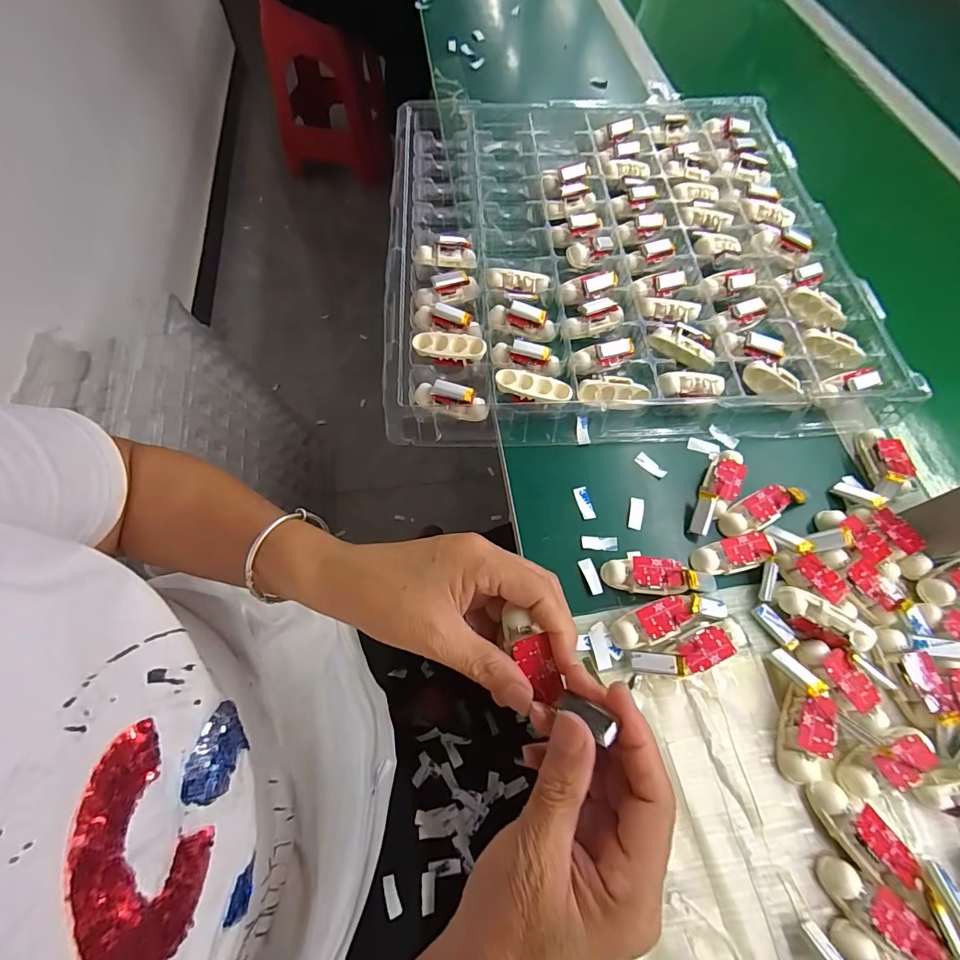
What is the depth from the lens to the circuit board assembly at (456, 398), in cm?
38.0
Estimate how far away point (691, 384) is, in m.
0.376
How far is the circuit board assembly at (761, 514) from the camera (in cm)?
34.9
